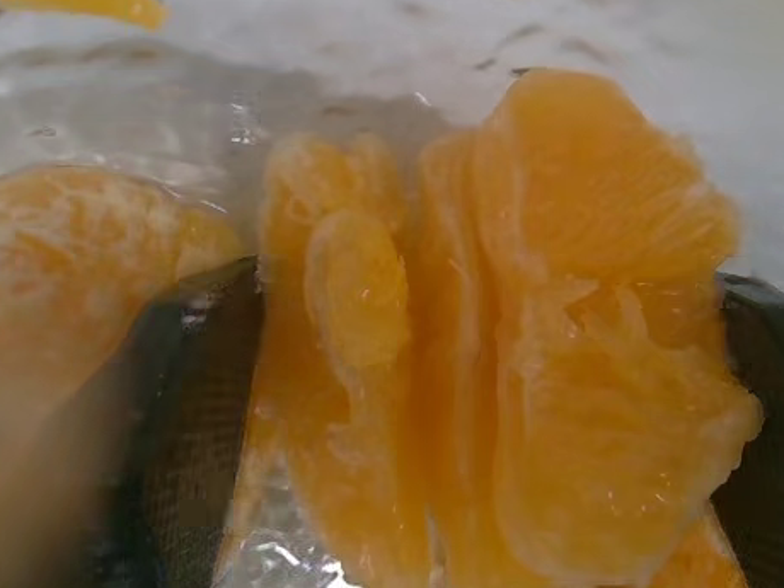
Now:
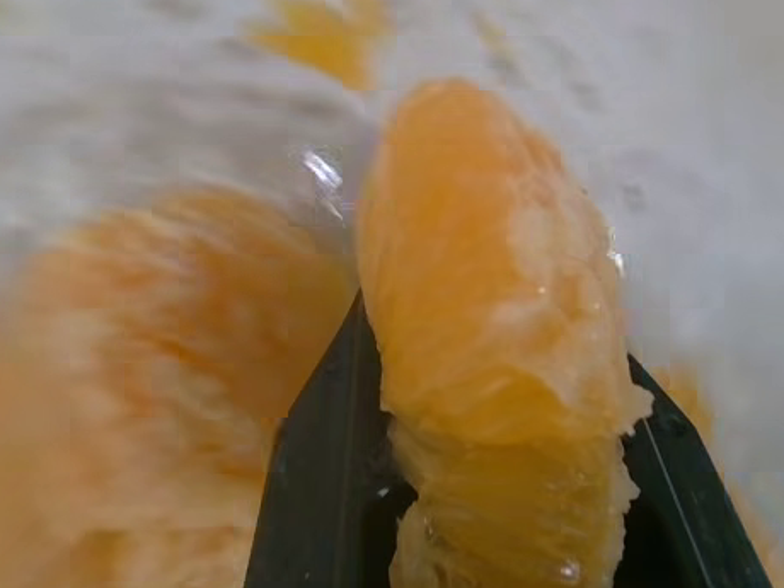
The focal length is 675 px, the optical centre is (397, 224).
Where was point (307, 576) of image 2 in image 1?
on the gripper
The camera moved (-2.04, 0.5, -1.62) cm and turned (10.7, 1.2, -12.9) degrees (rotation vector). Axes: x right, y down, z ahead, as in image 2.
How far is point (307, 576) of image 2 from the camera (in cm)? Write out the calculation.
Match in image 1: it moves with the camera, so can't triangulate
Depth by eye ≈ 5.5 cm
